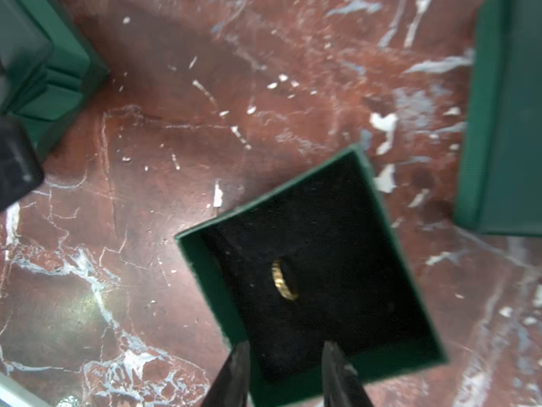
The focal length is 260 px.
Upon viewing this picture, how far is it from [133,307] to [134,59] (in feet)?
0.429

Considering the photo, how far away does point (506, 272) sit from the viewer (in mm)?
109

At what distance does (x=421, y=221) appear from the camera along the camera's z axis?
115 mm

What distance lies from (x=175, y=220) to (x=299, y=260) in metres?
0.074

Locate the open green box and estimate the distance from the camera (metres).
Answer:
[203,270], 0.113 metres

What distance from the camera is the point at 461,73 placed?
105mm

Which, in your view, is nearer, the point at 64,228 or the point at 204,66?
the point at 204,66

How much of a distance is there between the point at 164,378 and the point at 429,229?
0.557 feet

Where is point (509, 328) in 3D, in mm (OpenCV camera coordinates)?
(109, 53, 111)

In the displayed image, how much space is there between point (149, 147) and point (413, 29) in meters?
0.138

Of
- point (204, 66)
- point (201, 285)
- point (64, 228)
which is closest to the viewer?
point (201, 285)

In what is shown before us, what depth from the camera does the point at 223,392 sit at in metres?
0.070

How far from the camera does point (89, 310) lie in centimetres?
16.8

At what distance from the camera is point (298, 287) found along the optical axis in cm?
11.4

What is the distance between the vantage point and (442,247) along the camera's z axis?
11.4 centimetres

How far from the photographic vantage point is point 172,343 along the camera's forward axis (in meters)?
0.156

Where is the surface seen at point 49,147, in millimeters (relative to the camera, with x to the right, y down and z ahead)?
(-126, -30, 154)

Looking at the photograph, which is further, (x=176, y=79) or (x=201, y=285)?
(x=176, y=79)
